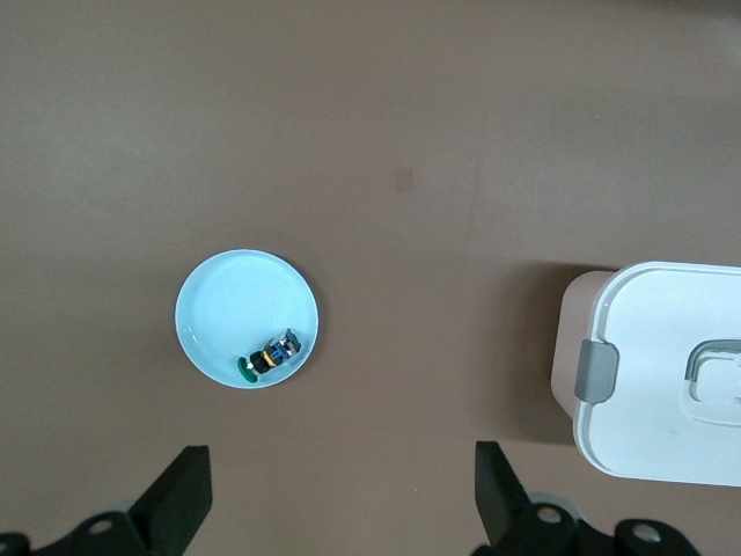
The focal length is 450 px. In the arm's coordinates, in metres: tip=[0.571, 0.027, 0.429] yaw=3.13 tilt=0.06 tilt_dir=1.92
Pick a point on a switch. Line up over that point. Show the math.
Switch: at (270, 353)
Spot straight below the gripper: (360, 283)
Gap right in the image ≈ -0.115 m
Gap up in the image ≈ -0.082 m
Image right, in the arm's axes = (cos(yaw), sin(yaw)) = (cos(3.13), sin(3.13)) = (-1.000, 0.012)
Image up, in the arm's axes = (-sin(yaw), cos(yaw)) = (-0.012, -1.000)
Move = gap right × image right + gap up × image up = -0.115 × (-1.000, 0.012) + (-0.082) × (-0.012, -1.000) = (0.116, 0.081) m
Target = tip + move = (0.571, 0.027) + (0.116, 0.081) = (0.687, 0.108) m
Distance to move = √(0.116² + 0.081²) = 0.141 m
Lined up to begin with (within 0.02 m)? 0.141 ≥ 0.02, so no
